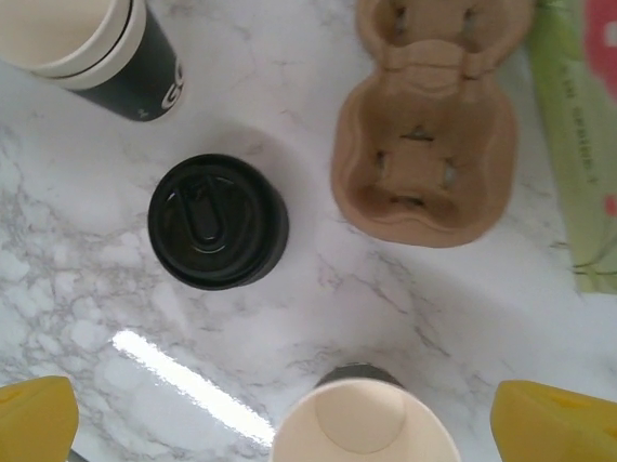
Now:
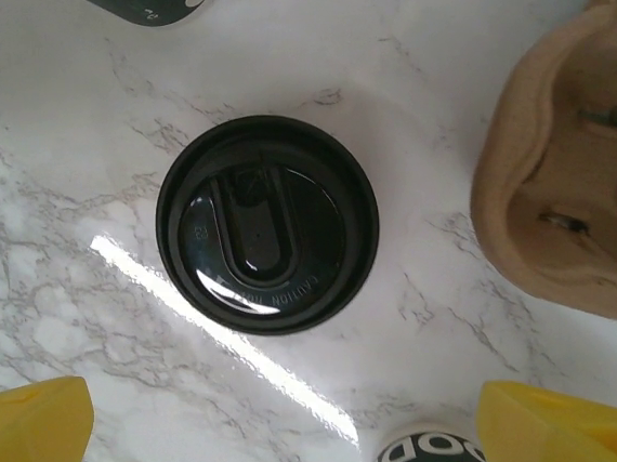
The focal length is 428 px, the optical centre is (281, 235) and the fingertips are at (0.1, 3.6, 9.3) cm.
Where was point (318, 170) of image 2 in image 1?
[235, 176]
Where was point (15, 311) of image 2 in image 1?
[58, 319]
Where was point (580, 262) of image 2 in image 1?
[395, 211]
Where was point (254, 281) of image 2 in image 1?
[205, 247]
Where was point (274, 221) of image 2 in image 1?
[212, 207]
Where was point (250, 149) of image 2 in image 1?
[195, 168]
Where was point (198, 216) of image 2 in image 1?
[169, 209]
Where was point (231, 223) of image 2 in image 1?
[188, 212]
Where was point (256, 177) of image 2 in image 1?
[200, 184]
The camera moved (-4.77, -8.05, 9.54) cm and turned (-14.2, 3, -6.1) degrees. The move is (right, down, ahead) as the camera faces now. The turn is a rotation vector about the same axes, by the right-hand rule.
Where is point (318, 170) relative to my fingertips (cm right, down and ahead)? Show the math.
Same point in image 1: (235, 176)
Lens distortion: small
Without the rotation = (235, 176) rotated by (14.2, -3, 6.1) degrees = (221, 55)
Shift in y = 55 - 170 = -115 px
Pixels from centre = 55 - 235 = -180 px
Depth = (focal length * move down - pixels from centre * move ahead) / shift = (428 * (-8.05) - (-180) * 9.54) / (-115) = (-3445.4 - (-1717.2)) / (-115) = -1728.2 / (-115) = 15.0 cm
Right of the camera = (x - centre x) * depth / focal length = (318 - 281) * 15.0 / 428 = 1.3 cm
Down from the camera = (y - centre y) * depth / focal length = (170 - 235) * 15.0 / 428 = -2.3 cm
Offset = (right, down, depth) - fingertips = (1.3, -2.3, 15.0) - (0.1, 3.6, 9.3) = (1.2, -5.9, 5.7) cm
Would the fingertips close on that exact spot? no
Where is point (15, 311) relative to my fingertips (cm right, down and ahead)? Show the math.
Same point in image 1: (58, 319)
Lens distortion: small
Without the rotation = (58, 319) rotated by (14.2, -3, 6.1) degrees = (29, 187)
Shift in y = 187 - 311 = -124 px
Pixels from centre = 187 - 235 = -48 px
Depth = (focal length * move down - pixels from centre * move ahead) / shift = (428 * (-8.05) - (-48) * 9.54) / (-124) = (-3445.4 - (-457.92)) / (-124) = -2987.48 / (-124) = 24.1 cm
Right of the camera = (x - centre x) * depth / focal length = (15 - 281) * 24.1 / 428 = -15.0 cm
Down from the camera = (y - centre y) * depth / focal length = (311 - 235) * 24.1 / 428 = 4.3 cm
Offset = (right, down, depth) - fingertips = (-15.0, 4.3, 24.1) - (0.1, 3.6, 9.3) = (-15.1, 0.7, 14.8) cm
Would the fingertips close on that exact spot? no
